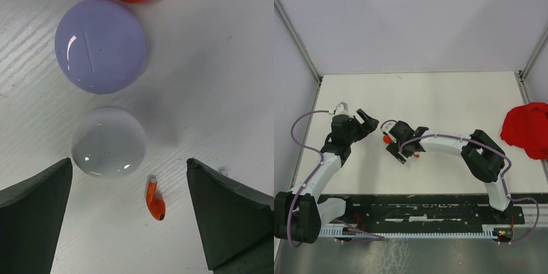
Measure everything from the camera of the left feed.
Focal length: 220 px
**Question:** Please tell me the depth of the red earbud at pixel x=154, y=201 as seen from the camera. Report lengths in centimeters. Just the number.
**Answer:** 17.4

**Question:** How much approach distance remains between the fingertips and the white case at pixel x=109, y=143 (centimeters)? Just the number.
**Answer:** 0.9

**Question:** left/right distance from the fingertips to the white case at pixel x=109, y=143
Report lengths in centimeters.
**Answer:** left by 1.3

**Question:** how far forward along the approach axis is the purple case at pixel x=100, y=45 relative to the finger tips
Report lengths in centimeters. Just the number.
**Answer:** 2.7

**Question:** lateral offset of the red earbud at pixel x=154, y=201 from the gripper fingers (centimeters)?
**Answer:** right by 2.0

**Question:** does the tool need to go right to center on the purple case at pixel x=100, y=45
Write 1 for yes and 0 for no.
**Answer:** 0

